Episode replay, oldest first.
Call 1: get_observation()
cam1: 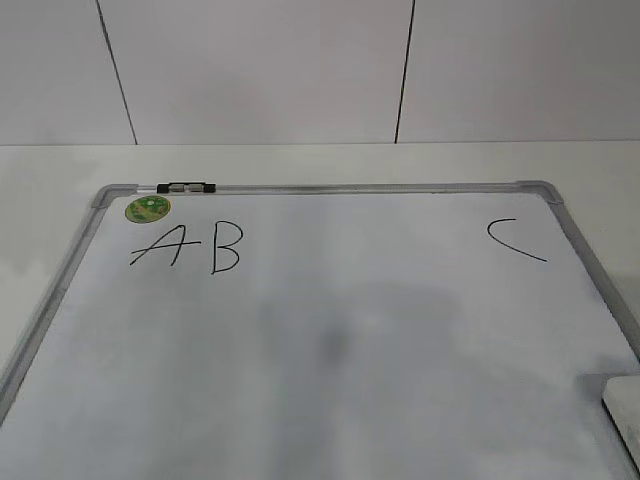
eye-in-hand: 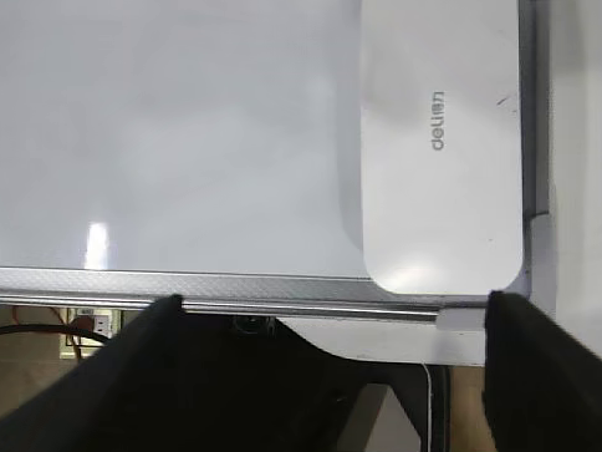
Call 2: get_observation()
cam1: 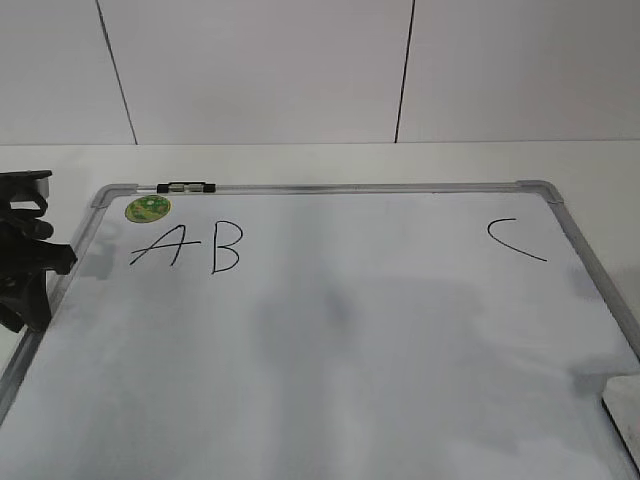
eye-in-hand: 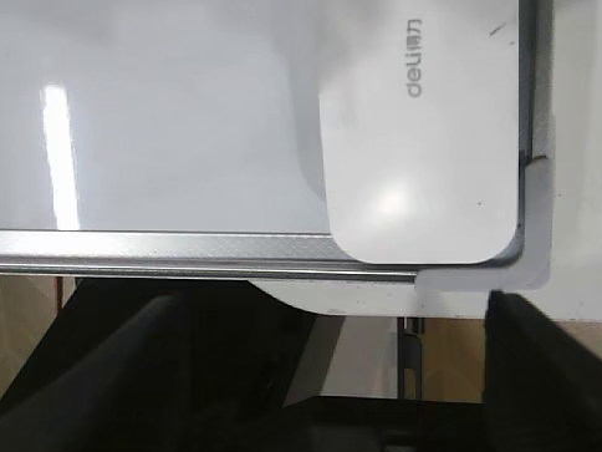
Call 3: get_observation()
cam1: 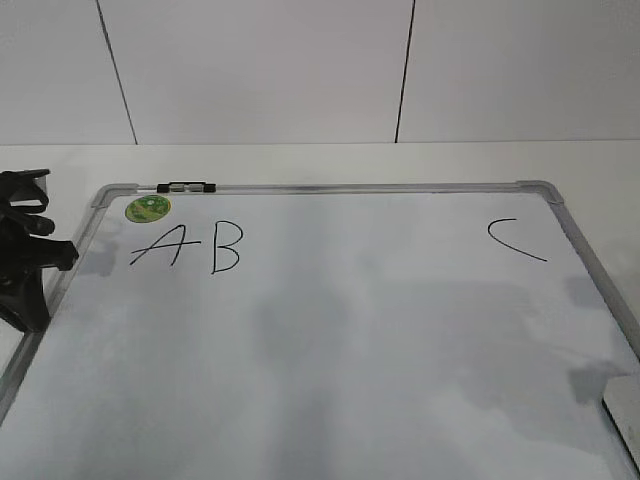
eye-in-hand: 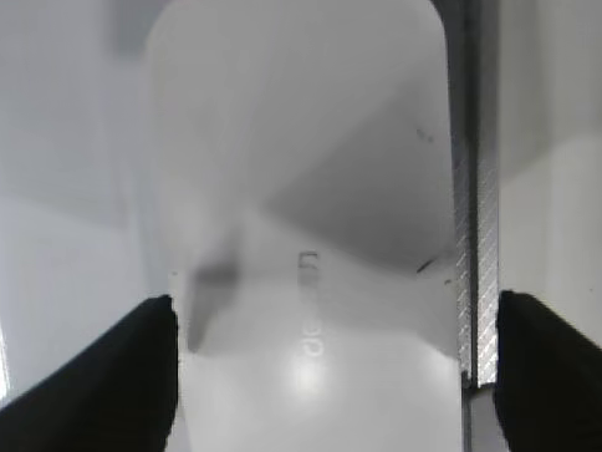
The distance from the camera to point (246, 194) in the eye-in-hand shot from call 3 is 12.5 cm.
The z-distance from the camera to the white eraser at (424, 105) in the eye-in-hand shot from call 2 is 18.1 cm.
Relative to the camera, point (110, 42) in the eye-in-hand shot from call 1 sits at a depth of 30.4 cm.
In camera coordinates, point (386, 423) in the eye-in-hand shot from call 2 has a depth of 26.6 cm.
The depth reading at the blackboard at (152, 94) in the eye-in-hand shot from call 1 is 29.8 cm.
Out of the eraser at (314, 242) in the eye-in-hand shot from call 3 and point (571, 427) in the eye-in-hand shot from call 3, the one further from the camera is the eraser at (314, 242) in the eye-in-hand shot from call 3.
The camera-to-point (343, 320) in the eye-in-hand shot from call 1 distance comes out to 26.5 cm.
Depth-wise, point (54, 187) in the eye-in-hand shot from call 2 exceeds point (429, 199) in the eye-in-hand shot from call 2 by 6.1 cm.
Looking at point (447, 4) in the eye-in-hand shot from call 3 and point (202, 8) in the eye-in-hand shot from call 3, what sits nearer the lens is point (202, 8) in the eye-in-hand shot from call 3.
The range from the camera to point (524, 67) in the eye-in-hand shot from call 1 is 25.5 cm.
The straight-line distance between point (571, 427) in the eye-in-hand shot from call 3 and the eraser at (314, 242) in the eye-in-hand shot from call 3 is 5.8 cm.
